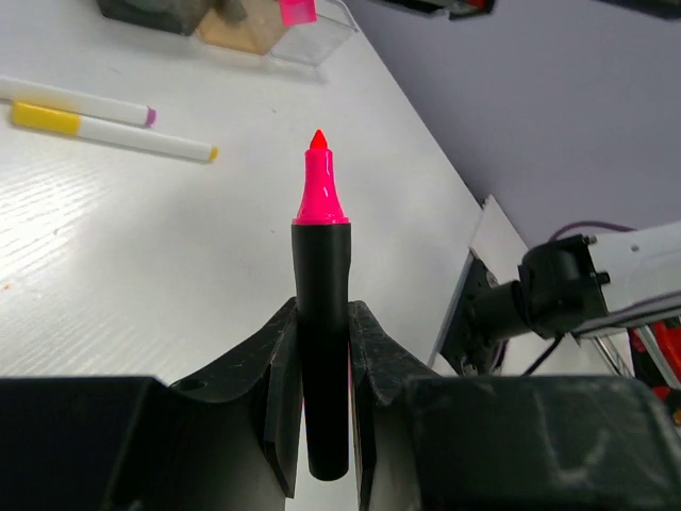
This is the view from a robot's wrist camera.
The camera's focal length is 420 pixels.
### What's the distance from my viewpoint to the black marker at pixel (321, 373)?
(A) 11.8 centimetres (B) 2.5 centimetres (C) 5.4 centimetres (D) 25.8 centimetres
A

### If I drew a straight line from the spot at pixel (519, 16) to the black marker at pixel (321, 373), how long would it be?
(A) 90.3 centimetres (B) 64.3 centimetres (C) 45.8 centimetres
B

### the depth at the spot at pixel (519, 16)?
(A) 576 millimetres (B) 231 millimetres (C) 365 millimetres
A

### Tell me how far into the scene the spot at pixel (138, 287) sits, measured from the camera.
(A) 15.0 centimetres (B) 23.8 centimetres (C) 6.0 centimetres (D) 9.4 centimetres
B

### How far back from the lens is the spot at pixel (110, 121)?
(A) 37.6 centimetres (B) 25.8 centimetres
B

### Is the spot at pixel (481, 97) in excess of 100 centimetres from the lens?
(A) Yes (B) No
B

